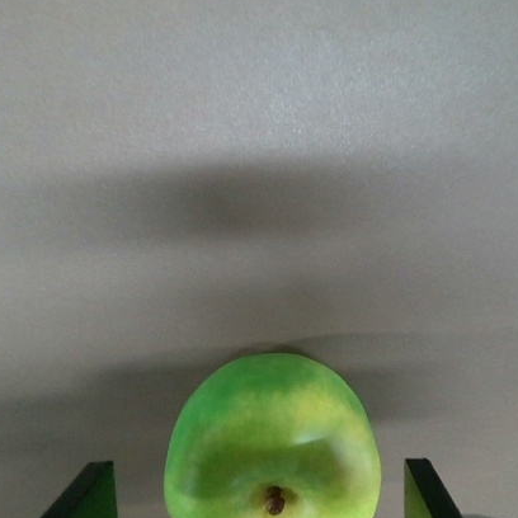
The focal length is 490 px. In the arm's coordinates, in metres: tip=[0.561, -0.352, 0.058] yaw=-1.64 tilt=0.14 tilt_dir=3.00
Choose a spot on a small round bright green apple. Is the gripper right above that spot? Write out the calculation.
Small round bright green apple: pixel (272, 462)
Where the gripper would land: (260, 469)
Error right in the picture ≈ 0.004 m
Error up in the picture ≈ 0.003 m
Picture right, in the arm's axes = (cos(yaw), sin(yaw)) = (cos(-1.64), sin(-1.64)) = (-0.069, -0.998)
Picture up, in the arm's axes = (-sin(yaw), cos(yaw)) = (0.998, -0.069)
Move = error right · picture right + error up · picture up = 0.004 · (-0.069, -0.998) + 0.003 · (0.998, -0.069) = (0.003, -0.004) m
New position = tip + move = (0.561, -0.352) + (0.003, -0.004) = (0.564, -0.356) m
Length of the move = √(0.003² + (-0.004)²) = 0.005 m
Lined up (within 0.02 m)? 0.005 < 0.02, so yes
